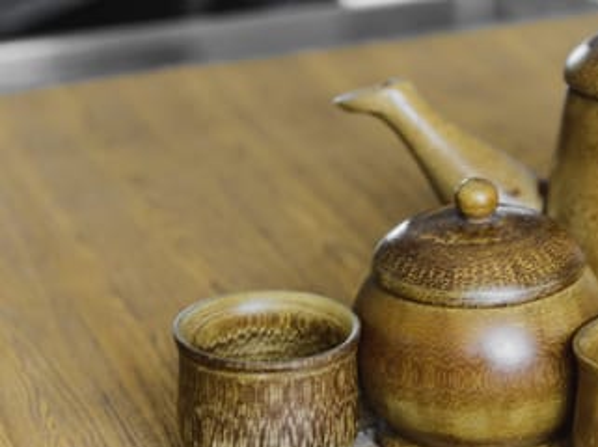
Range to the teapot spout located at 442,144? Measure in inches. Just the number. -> 36.7
